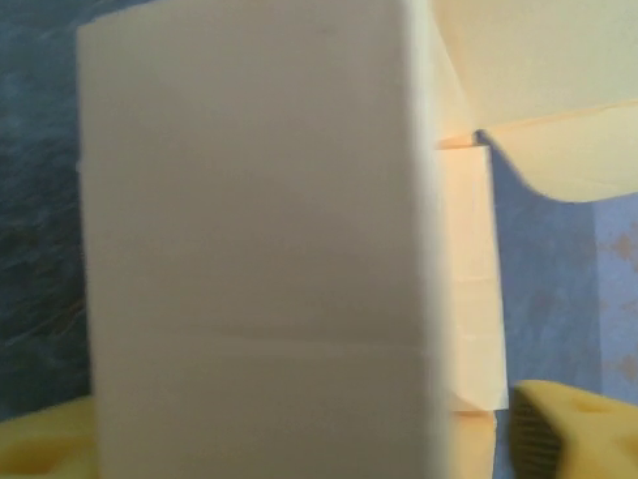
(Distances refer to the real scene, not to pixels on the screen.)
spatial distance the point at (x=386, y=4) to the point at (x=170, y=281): 3.8 centimetres
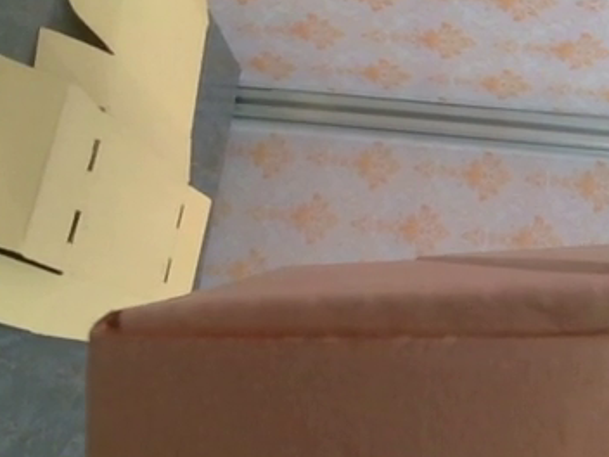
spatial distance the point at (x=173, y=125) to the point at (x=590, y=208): 44.8 centimetres
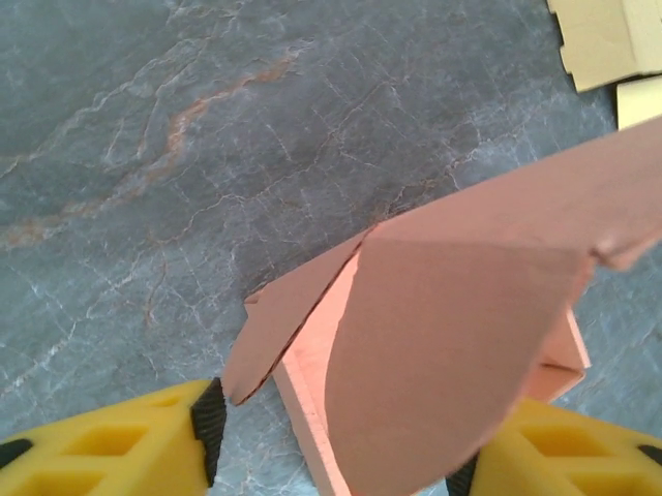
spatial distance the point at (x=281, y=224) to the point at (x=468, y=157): 12.9 centimetres
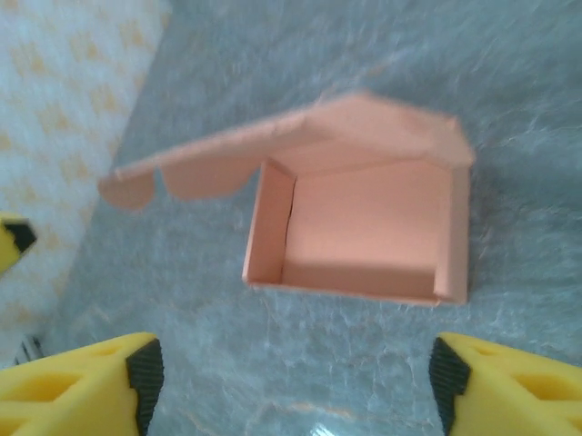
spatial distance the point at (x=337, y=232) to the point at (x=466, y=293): 10.2 centimetres
